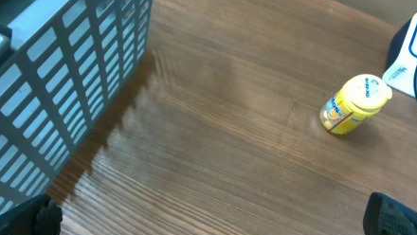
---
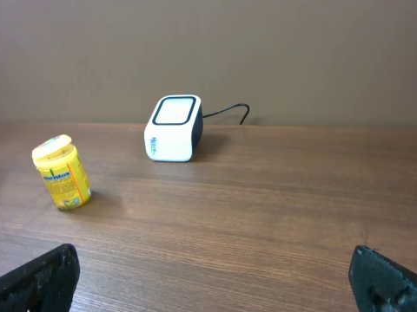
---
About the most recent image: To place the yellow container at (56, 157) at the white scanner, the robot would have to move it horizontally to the right in the image.
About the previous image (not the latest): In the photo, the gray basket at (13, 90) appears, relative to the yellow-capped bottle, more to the left.
